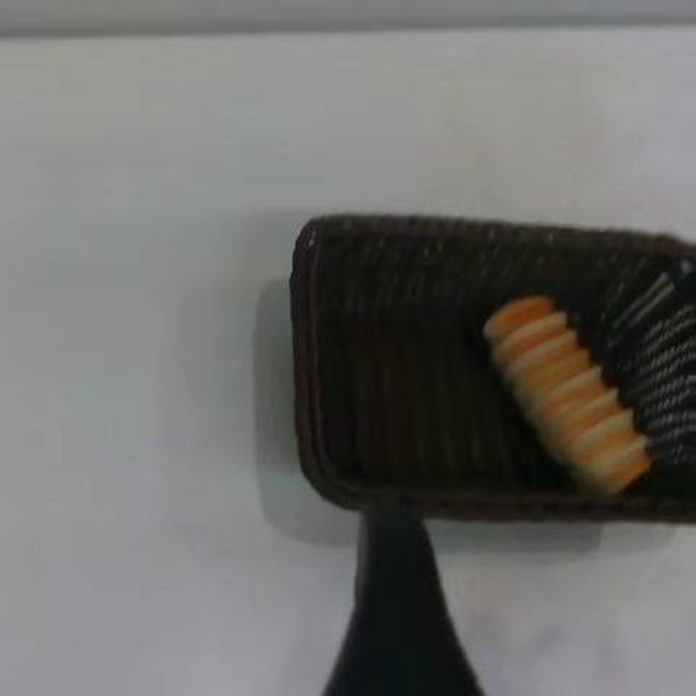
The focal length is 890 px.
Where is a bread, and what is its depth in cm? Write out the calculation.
Position in the image: (566, 393)
Opposite edges: (505, 304), (626, 487)
Span in pixels = √((626 - 505)² + (487 - 304)²) = 219 px
Physical span ≈ 14.5 cm
Depth = focal length × physical span / span in pixels = 890 × 14.5 / 219 = 58.9 cm
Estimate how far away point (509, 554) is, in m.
0.611
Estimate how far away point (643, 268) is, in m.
0.624
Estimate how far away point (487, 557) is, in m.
0.608
